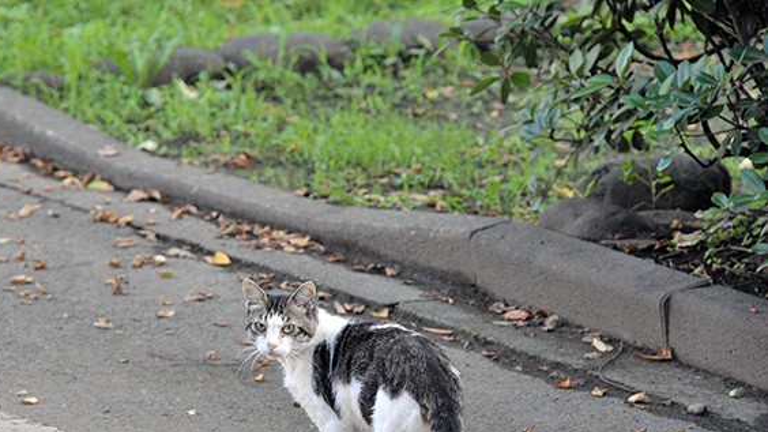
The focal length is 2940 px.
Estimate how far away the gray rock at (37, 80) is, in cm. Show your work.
Edge pixels: (5, 77), (63, 84)
Real size ≈ 41.1 cm
Apparent size = sqrt((63 - 5)^2 + (84 - 77)^2) = 58 px
Distance = focal length * real size / apparent size = 2940 * 41.1 / 58 = 2083.3 cm
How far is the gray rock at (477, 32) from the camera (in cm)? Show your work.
Edge pixels: (460, 26), (500, 26)
Real size ≈ 29.3 cm
Apparent size = 500 - 460 = 40 px
Distance = focal length * real size / apparent size = 2940 * 29.3 / 40 = 2153.6 cm
